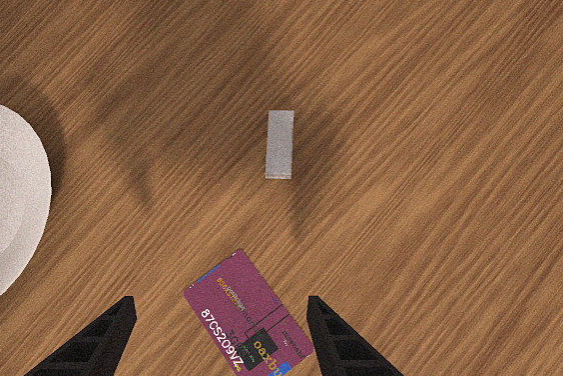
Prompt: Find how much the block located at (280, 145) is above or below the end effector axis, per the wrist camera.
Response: Up: 7.9cm

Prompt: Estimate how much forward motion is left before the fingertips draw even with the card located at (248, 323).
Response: Approx. 2.5cm

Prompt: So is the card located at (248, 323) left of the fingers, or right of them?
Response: Right

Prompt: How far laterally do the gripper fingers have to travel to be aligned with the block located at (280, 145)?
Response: Right: 4.1cm

